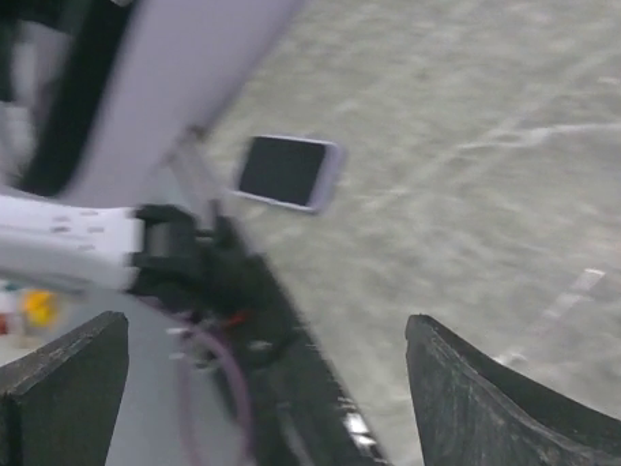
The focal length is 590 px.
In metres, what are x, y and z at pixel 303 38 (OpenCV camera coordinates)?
(-0.010, -0.237, 0.727)

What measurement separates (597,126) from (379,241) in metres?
0.199

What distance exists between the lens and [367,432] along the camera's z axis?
1.587ft

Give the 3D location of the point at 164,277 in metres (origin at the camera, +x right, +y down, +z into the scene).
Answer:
(-0.132, 0.040, 0.525)

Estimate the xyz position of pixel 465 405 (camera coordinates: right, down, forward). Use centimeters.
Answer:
(2.5, 2.8, 9.8)

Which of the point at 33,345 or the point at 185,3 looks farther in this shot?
the point at 33,345

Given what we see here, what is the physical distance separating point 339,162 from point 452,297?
20.2 centimetres

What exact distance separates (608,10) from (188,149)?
53.2 centimetres

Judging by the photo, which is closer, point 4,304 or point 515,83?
point 515,83

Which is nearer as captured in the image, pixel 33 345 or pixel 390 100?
pixel 390 100

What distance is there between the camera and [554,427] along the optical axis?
78mm

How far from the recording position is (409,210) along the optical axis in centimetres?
53.3

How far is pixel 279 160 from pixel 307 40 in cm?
16.7

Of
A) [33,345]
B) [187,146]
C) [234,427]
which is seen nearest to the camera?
[234,427]

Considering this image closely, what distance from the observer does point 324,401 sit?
1.712ft

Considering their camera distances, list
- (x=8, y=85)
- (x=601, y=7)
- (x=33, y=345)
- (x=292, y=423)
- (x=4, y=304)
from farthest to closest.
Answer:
(x=4, y=304) → (x=33, y=345) → (x=292, y=423) → (x=601, y=7) → (x=8, y=85)

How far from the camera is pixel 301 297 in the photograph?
0.585 meters

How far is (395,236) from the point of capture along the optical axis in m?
0.533

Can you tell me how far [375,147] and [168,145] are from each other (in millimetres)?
369

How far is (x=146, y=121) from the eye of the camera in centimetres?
80.0

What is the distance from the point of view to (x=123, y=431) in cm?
70.5

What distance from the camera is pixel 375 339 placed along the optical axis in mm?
511

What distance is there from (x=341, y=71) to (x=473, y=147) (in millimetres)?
211
